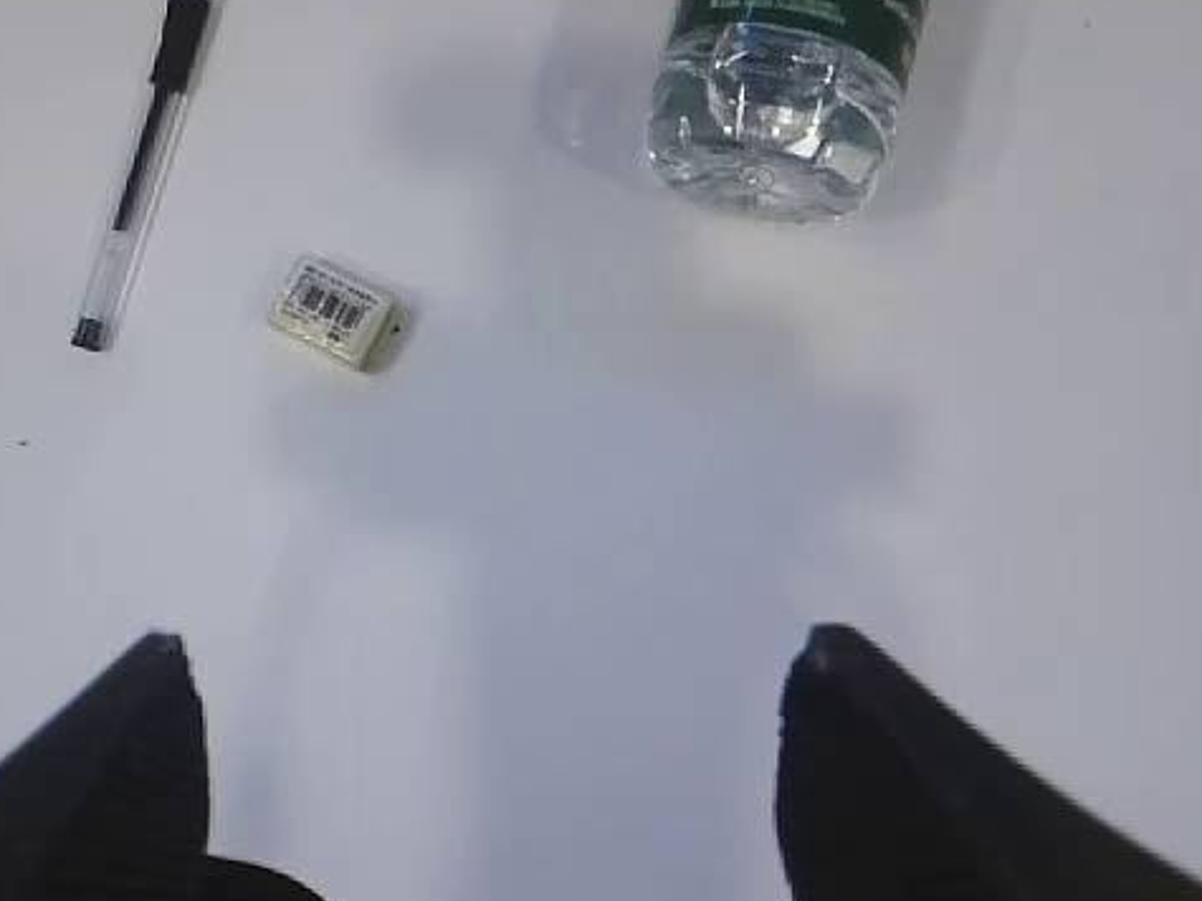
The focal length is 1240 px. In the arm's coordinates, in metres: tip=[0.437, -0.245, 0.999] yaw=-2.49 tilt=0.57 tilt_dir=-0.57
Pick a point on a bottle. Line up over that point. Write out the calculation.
Bottle: pixel (780, 87)
Spot straight below the gripper: (643, 582)
Gap right in the picture ≈ 0.038 m
Gap up in the picture ≈ 0.116 m
Picture right, in the arm's axes = (cos(yaw), sin(yaw)) = (cos(-2.49), sin(-2.49)) = (-0.795, -0.606)
Picture up, in the arm's axes = (-sin(yaw), cos(yaw)) = (0.606, -0.795)
Move = gap right * picture right + gap up * picture up = 0.038 * (-0.795, -0.606) + 0.116 * (0.606, -0.795) = (0.040, -0.115) m
Target = tip + move = (0.437, -0.245) + (0.040, -0.115) = (0.477, -0.360) m
Distance to move = sqrt(0.040^2 + (-0.115)^2) = 0.122 m
Lined up to begin with (within 0.02 m)? 0.122 >= 0.02, so no
